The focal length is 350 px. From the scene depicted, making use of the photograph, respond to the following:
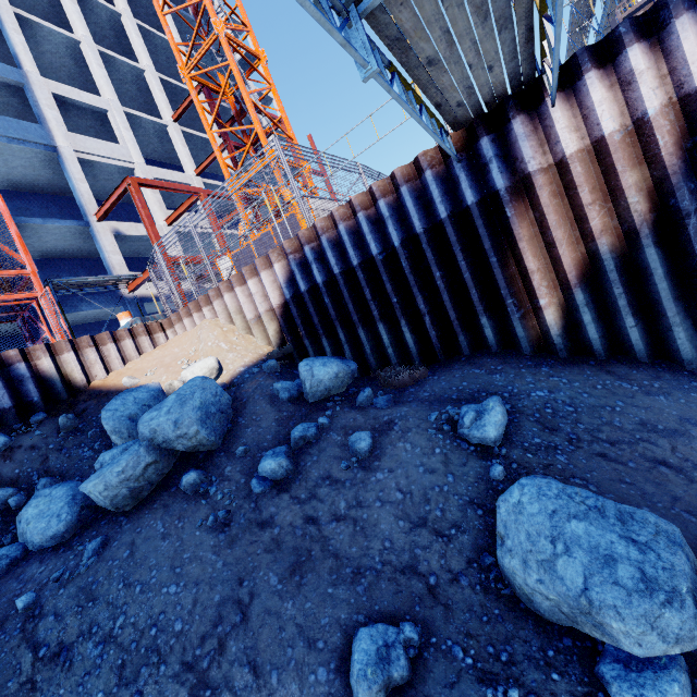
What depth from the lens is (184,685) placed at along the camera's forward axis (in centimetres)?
324

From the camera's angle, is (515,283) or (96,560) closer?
(96,560)

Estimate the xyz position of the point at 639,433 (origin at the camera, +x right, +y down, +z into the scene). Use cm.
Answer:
(369, 108, 441)

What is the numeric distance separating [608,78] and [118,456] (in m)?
9.36

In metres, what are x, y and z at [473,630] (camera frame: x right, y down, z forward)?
(1.08, 2.44, 3.02)

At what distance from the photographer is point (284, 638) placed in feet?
11.0

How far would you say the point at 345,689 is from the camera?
2873 millimetres

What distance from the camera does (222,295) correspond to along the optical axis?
9688 mm

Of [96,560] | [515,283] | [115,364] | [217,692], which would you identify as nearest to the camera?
[217,692]

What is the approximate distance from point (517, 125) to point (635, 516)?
5.59 metres

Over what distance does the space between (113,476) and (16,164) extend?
21450 millimetres

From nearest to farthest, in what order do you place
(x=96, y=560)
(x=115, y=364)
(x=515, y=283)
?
(x=96, y=560)
(x=515, y=283)
(x=115, y=364)

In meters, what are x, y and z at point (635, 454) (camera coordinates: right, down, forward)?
(3.44, 1.27, 4.18)

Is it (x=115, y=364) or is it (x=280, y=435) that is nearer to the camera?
(x=280, y=435)

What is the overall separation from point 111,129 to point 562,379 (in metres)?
29.8

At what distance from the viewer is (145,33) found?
25.9 meters

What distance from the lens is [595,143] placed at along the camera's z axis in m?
5.18

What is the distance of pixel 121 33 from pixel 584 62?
3408cm

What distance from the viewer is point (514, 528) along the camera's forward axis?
3104mm

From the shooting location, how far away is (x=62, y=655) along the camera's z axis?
3768 mm

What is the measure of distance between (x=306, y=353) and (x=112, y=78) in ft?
93.5

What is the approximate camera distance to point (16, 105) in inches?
746
